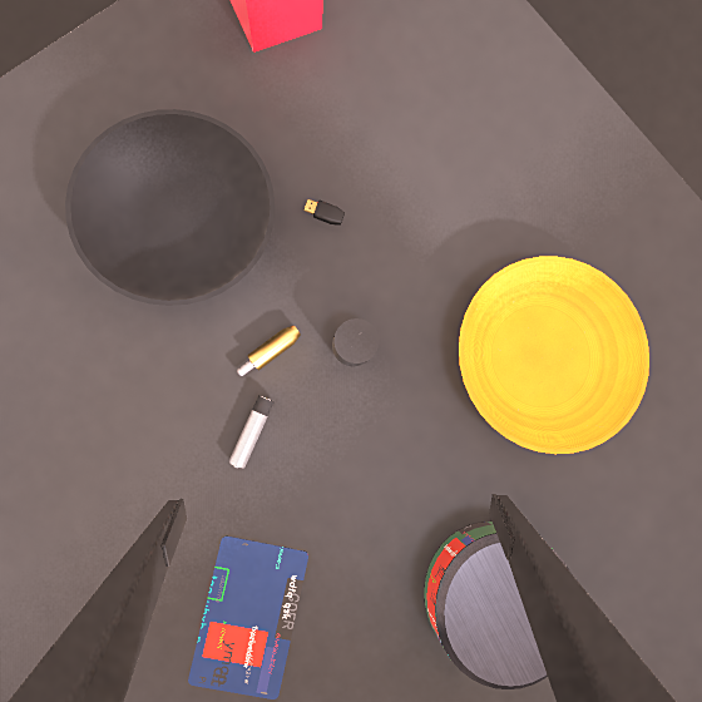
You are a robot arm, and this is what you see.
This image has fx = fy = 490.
Question: Do you think the can located at [481, 611] or the bowl located at [554, 355] is closer to the camera?
Answer: The can

Question: The cap located at [355, 342] — depth? In cm, please.
Answer: 29.0 cm

Question: Depth reading at the battery located at [251, 431]? In cm, please.
Answer: 29.3 cm

Question: I'd like the distance from the camera to the surface at [184, 3]. In cm, please.
Answer: 32.9 cm

Question: Where along the depth axis is the plug located at [270, 350], counting from the camera? In cm, please.
Answer: 29.8 cm

Question: Could you figure out which of the surface at [492, 316] and the surface at [668, 100] is farther away?
Answer: The surface at [668, 100]

